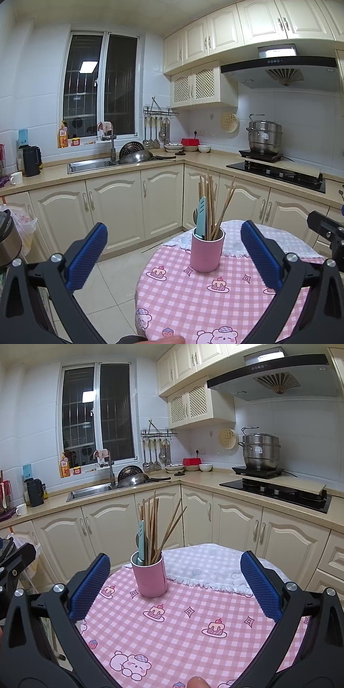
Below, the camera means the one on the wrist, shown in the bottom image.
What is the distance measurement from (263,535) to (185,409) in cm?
140.2

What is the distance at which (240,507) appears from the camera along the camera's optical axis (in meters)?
0.93

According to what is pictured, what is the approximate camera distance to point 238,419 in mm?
1273

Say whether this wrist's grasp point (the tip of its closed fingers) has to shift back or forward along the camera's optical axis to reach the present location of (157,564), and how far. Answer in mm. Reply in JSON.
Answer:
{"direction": "forward", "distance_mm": 233}

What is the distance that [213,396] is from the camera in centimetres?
109.7

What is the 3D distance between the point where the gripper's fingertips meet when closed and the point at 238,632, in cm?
29.1

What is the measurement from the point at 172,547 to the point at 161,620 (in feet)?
4.29

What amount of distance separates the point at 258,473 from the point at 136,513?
37.31 inches

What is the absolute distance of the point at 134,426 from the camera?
5.361ft

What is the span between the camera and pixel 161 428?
5.696ft

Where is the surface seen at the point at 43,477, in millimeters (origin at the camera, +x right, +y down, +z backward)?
(-1292, -363, -1224)

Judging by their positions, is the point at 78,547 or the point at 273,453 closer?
the point at 273,453

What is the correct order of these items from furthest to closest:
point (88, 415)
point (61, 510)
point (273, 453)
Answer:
1. point (88, 415)
2. point (61, 510)
3. point (273, 453)

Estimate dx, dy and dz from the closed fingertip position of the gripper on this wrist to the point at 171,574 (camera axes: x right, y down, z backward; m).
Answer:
(-0.006, 0.146, -0.332)

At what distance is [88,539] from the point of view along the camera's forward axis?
115.0 centimetres

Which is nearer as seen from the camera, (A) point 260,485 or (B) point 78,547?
(A) point 260,485

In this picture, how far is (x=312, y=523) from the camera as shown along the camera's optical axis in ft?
1.77

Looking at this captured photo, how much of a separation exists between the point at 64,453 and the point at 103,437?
0.47 m

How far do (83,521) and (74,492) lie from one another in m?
0.47

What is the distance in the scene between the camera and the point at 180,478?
1.48 metres

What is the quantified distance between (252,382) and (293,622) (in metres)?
1.25

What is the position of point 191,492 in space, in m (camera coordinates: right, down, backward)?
(0.161, -0.192, -1.326)

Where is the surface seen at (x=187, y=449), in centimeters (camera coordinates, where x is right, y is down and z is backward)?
(19.5, -85.8, -198.7)

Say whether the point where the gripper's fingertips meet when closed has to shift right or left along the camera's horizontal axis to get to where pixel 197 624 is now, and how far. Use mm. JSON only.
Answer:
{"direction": "right", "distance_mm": 50}

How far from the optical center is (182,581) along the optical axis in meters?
0.44

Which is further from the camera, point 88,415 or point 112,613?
point 88,415

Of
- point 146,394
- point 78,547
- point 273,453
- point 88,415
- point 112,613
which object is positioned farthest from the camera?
point 146,394
